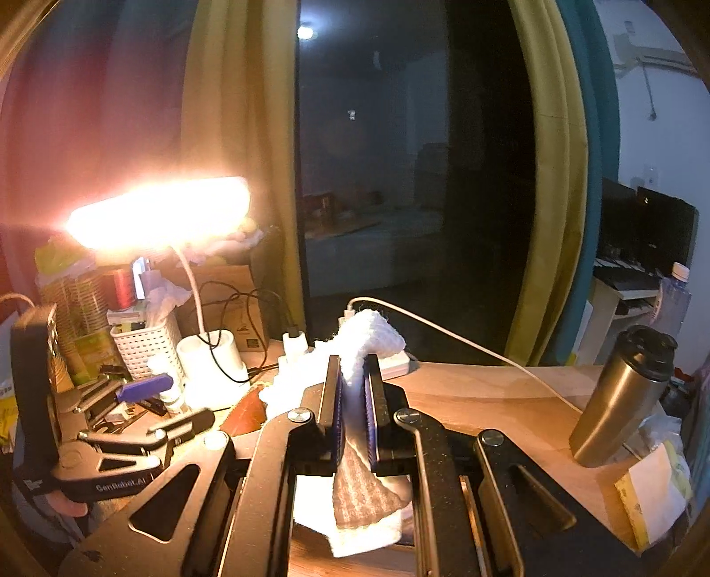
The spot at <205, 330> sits 37.1 cm from the camera.
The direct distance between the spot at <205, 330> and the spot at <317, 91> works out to 60.6 cm.
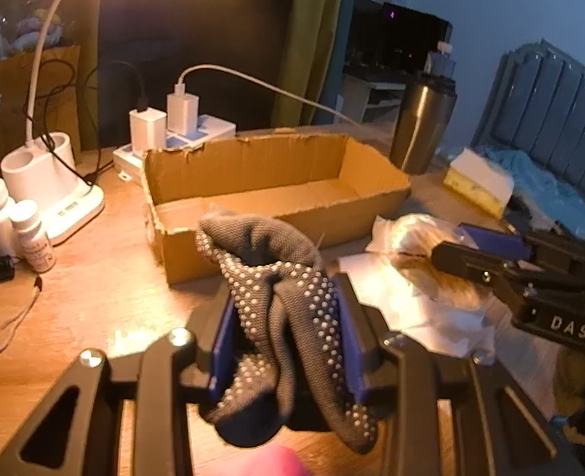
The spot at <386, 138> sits 58.4 cm from the camera.
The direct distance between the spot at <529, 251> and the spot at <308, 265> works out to 16.5 cm.
